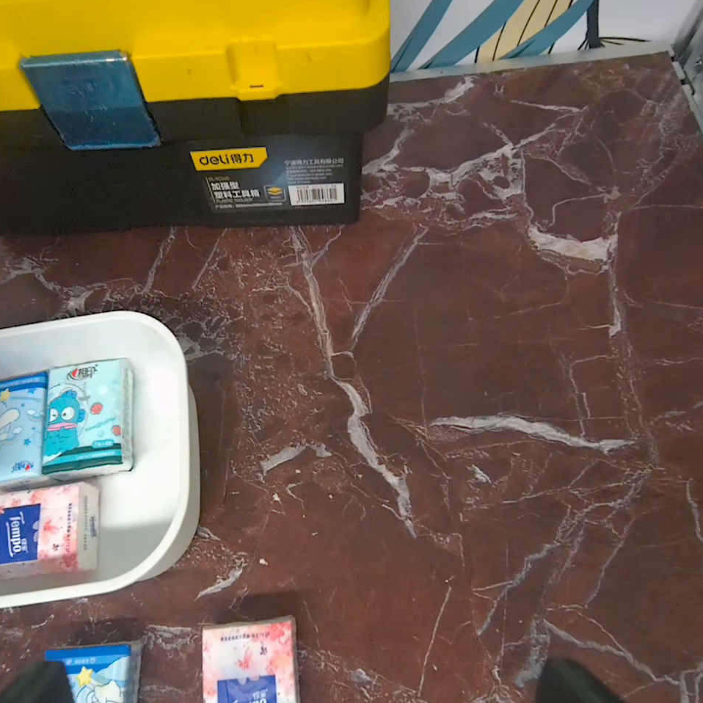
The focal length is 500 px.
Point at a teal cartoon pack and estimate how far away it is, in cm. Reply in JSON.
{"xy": [89, 389], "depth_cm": 34.6}
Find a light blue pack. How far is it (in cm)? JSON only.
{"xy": [104, 668], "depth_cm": 28.8}
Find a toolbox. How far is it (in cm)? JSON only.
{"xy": [95, 99], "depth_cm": 30.0}
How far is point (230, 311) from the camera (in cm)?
39.7
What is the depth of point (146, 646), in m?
0.315
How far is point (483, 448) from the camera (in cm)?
33.8
